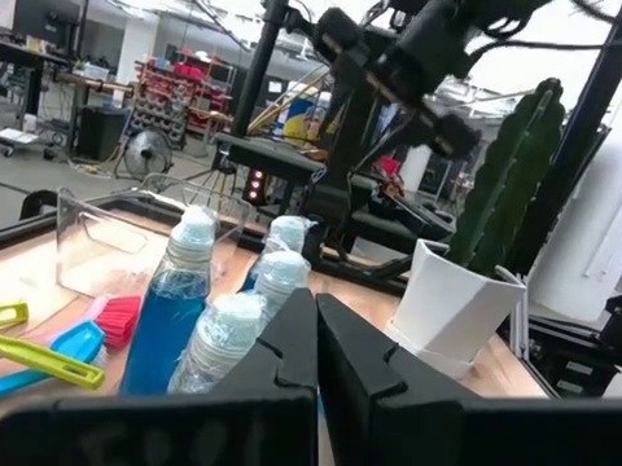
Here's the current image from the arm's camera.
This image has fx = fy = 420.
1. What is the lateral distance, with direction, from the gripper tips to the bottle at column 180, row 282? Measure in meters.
The left-right offset of the bottle at column 180, row 282 with respect to the end effector is 0.08 m left.
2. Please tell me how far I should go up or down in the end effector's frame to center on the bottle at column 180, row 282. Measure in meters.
For the arm to point straight at the bottle at column 180, row 282, its up/down shift in gripper coordinates is 0.07 m down.
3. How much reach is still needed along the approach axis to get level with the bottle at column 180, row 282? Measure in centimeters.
Along the gripper's pointing direction, the bottle at column 180, row 282 lies ahead of the fingertips by 17 cm.
